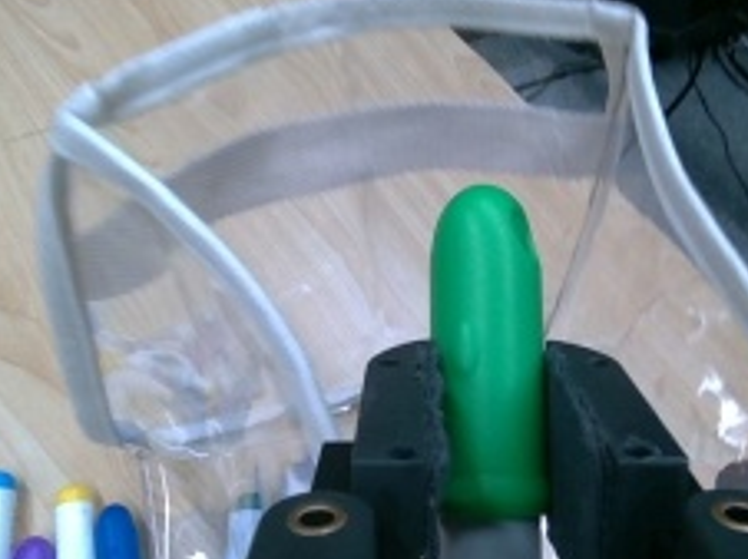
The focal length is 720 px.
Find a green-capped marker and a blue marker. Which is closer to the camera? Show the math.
Green-capped marker: pixel (484, 272), depth: about 11.5 cm
Blue marker: pixel (117, 530), depth: about 28.9 cm
Comparison: 11.5 < 28.9
Closer: green-capped marker
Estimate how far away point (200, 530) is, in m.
0.309
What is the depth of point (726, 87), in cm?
166.4
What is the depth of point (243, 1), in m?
0.507
